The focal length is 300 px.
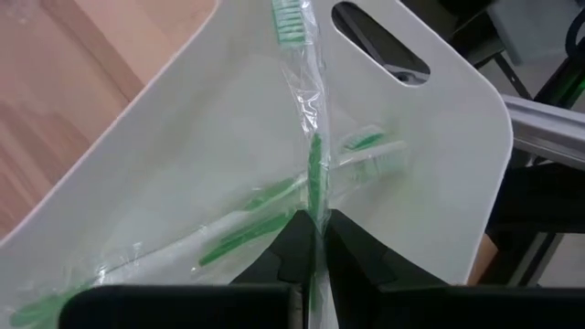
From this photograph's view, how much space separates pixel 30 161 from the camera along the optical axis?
0.422 ft

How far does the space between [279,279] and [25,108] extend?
0.478 feet

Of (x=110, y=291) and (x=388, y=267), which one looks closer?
(x=110, y=291)

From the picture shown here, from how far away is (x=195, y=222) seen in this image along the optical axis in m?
0.156

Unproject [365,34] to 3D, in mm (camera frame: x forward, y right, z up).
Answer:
(186, 45, 84)

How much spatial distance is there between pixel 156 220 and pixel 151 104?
0.196 ft

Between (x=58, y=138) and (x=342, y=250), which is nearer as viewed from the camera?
(x=342, y=250)

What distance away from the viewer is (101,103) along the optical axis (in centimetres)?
14.0

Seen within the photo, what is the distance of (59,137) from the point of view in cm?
13.3

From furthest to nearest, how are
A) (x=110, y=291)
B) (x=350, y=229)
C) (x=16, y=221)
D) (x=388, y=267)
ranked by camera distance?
(x=16, y=221), (x=350, y=229), (x=388, y=267), (x=110, y=291)

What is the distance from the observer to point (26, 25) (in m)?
0.135

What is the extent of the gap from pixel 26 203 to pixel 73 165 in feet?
0.077

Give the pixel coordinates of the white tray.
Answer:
(439, 164)

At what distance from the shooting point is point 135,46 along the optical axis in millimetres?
148

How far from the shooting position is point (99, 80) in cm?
14.1

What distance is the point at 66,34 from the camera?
0.139 metres

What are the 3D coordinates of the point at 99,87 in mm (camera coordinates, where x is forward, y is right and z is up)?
(140, -93, 38)

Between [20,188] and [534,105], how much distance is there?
11.75 inches
